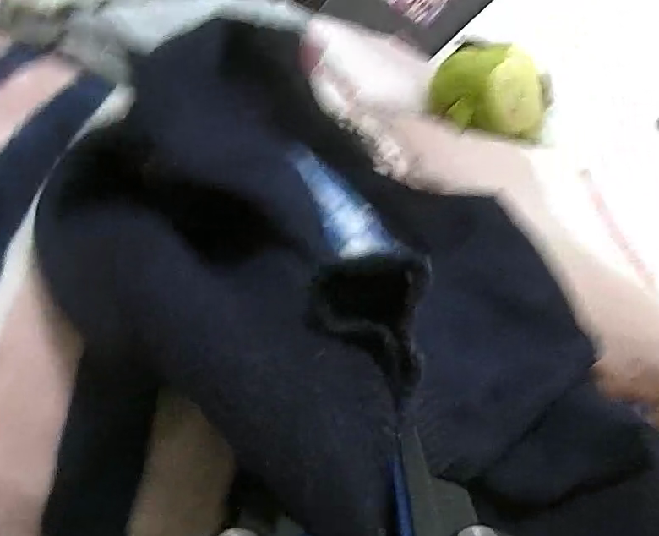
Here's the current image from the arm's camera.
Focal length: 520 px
Camera-to-grey garment at pixel (123, 16) range, in inches? Number only.
15
Could you estimate how far pixel (375, 524) is from the camera, in inches? Number only.
3
So how far away from us is the green plush at pixel (491, 88) in this picture, in inches? Number only.
35
From the camera's point of view, is pixel (153, 172) or pixel (520, 50) farther away?
pixel (520, 50)
is pixel (510, 65) further away than 70 inches from cam
no
From this vantage point, how far off is pixel (2, 516), in inches? Number only.
5
how far away is pixel (459, 203) from the camera in this shot
Answer in inches. Number only.
18
Range to pixel (85, 85), in inches? Number only.
14
